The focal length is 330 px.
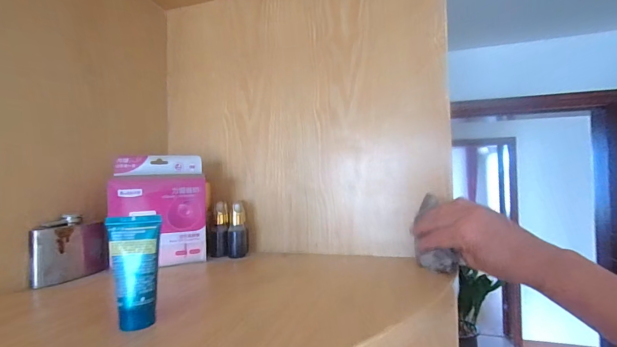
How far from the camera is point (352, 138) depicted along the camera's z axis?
0.538 m

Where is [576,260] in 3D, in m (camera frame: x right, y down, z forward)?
(0.274, 0.089, 0.340)

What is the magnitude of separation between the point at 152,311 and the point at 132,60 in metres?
0.474

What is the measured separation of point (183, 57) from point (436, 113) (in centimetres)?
45.9

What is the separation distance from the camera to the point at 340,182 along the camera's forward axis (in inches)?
21.48

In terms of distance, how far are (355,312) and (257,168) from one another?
34.6cm

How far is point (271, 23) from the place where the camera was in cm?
59.0

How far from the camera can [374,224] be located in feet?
1.714

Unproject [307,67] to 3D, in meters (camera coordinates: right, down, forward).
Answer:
(-0.001, -0.183, 0.575)

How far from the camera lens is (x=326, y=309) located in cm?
30.4

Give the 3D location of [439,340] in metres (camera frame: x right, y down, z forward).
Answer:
(0.189, 0.242, 0.481)

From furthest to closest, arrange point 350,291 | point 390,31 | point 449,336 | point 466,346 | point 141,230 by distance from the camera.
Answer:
point 466,346, point 390,31, point 449,336, point 350,291, point 141,230

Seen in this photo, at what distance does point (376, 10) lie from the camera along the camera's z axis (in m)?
0.538

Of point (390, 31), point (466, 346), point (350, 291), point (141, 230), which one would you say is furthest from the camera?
point (466, 346)

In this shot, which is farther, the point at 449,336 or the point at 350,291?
the point at 449,336

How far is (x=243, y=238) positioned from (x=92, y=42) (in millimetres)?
396

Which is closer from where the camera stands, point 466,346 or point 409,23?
point 409,23

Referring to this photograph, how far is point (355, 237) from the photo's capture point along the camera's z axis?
1.746 ft

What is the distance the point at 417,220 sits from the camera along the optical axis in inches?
18.51

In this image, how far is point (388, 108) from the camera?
1.705 ft

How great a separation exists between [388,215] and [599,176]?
1.924 meters

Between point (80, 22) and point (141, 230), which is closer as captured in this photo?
point (141, 230)

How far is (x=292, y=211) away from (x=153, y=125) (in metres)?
0.322
